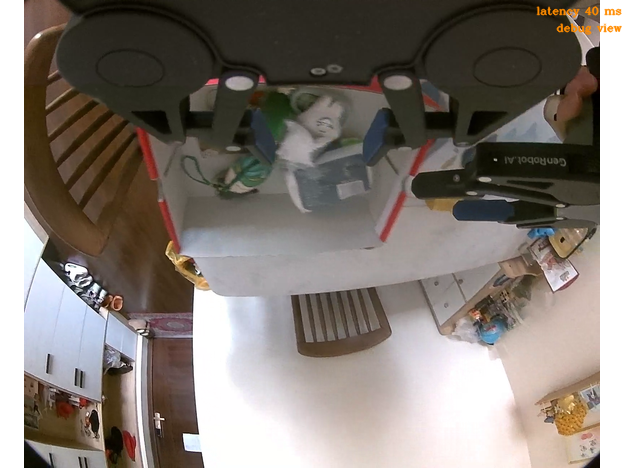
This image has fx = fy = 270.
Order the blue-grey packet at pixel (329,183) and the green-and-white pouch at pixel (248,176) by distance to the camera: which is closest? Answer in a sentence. Of the blue-grey packet at pixel (329,183) and the green-and-white pouch at pixel (248,176), nearest the camera position is the green-and-white pouch.
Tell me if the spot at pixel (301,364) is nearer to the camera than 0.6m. No.
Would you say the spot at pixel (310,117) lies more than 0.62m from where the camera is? No.
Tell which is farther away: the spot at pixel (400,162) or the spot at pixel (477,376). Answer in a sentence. Of the pair the spot at pixel (400,162) and the spot at pixel (477,376), the one farther out is the spot at pixel (477,376).
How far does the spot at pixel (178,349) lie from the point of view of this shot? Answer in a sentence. The estimated depth of the spot at pixel (178,349) from the camera is 2.447m.
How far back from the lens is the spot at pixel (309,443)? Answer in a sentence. The distance between the lens and the spot at pixel (309,443) is 0.885m.
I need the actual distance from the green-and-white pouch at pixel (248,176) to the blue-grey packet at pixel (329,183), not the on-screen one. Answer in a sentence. The actual distance between the green-and-white pouch at pixel (248,176) and the blue-grey packet at pixel (329,183) is close to 0.104m.
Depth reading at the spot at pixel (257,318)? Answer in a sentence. Looking through the camera, the spot at pixel (257,318) is about 1.294m away.
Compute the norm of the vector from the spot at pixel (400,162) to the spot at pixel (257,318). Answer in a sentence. Taking depth into account, the spot at pixel (400,162) and the spot at pixel (257,318) are 1.209m apart.
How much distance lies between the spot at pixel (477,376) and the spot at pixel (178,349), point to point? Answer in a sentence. The 3D distance between the spot at pixel (477,376) and the spot at pixel (178,349) comes to 2.827m.
